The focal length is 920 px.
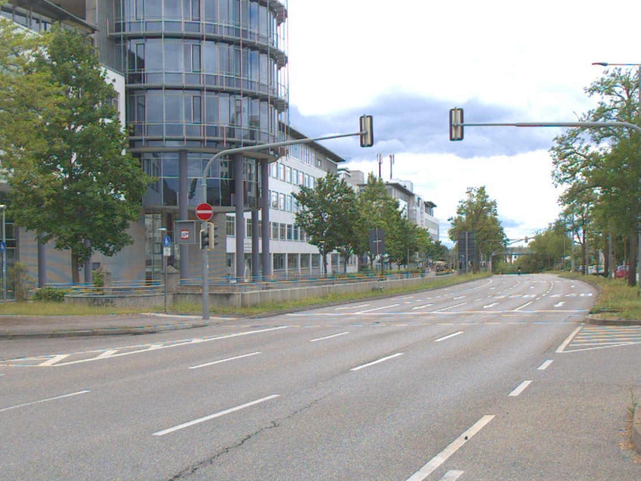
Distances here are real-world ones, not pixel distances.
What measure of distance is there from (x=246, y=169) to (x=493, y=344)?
175 feet

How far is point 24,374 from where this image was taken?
16201mm

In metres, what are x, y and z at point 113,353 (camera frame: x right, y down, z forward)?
(-4.63, 2.40, 20.54)

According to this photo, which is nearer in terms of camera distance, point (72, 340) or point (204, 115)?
point (72, 340)

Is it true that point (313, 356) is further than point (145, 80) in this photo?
No

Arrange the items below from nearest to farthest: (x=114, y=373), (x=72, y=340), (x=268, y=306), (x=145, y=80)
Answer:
(x=114, y=373), (x=72, y=340), (x=268, y=306), (x=145, y=80)

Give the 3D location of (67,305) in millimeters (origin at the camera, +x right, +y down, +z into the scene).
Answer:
(-9428, 2308, 34282)

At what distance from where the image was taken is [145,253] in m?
69.8

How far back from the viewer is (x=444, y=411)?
34.3ft

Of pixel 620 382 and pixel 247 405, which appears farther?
pixel 620 382

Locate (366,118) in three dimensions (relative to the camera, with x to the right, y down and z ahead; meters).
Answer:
(1.52, -3.82, 30.67)

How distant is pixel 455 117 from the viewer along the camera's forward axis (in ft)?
97.3

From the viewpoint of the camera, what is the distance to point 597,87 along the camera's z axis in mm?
47717

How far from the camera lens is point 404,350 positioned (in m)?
18.3

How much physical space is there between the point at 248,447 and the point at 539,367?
744cm

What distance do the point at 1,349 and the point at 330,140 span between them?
42.3 feet

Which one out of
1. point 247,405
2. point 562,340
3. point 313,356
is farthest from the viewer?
point 562,340

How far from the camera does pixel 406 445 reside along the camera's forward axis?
8.45 m

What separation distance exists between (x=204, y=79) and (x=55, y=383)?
178 ft

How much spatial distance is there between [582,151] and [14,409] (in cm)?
4276

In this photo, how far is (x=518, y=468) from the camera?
7426mm

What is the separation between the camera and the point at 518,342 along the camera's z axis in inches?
784

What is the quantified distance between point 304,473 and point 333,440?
1.49m
